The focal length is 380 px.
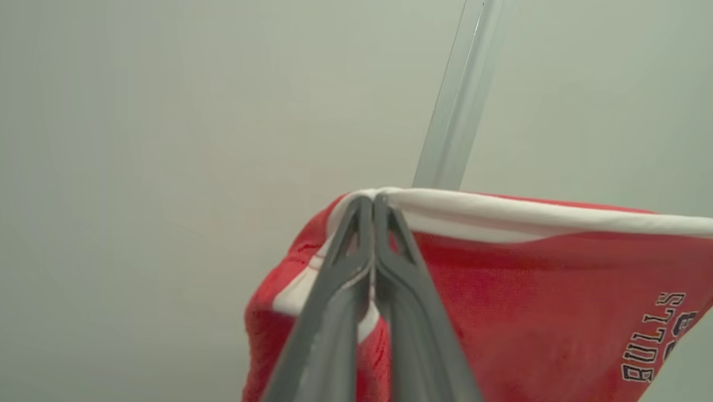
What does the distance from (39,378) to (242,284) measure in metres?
0.21

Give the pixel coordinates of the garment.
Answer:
(523, 324)

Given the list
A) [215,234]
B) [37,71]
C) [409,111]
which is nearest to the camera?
[37,71]

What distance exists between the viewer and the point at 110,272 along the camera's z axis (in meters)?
0.37

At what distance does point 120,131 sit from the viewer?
0.35 meters

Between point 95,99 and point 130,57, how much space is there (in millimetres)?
50

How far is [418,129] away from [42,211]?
38.9 centimetres

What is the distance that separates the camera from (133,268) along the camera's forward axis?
0.38m

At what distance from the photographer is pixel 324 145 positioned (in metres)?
0.42

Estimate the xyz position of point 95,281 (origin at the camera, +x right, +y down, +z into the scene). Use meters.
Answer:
(-0.254, 0.079, 0.370)

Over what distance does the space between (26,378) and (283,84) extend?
38.5 centimetres

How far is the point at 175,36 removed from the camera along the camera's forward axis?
34.9 cm

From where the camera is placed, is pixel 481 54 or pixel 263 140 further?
pixel 481 54

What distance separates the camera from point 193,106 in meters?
0.37

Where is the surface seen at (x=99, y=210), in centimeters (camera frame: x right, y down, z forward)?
(-24.4, 0.9, 35.7)

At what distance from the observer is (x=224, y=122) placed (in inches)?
15.10

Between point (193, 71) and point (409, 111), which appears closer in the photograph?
point (193, 71)

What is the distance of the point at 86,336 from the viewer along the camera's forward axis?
1.237 feet
